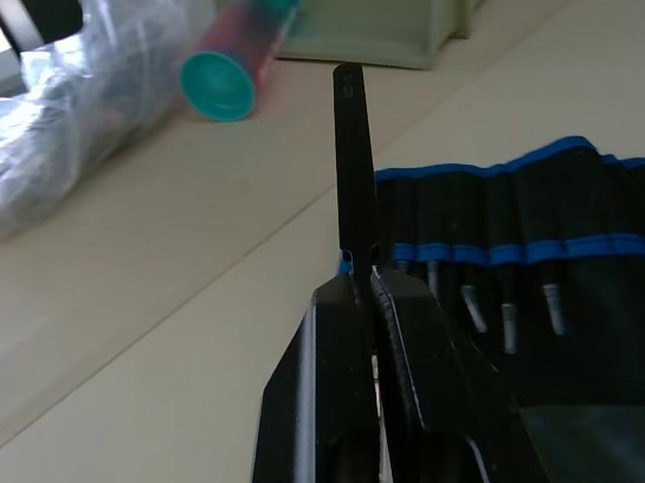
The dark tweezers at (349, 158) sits 12.1 cm from the camera.
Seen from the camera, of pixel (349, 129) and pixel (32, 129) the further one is pixel (32, 129).
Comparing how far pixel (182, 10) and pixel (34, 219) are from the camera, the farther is pixel (182, 10).
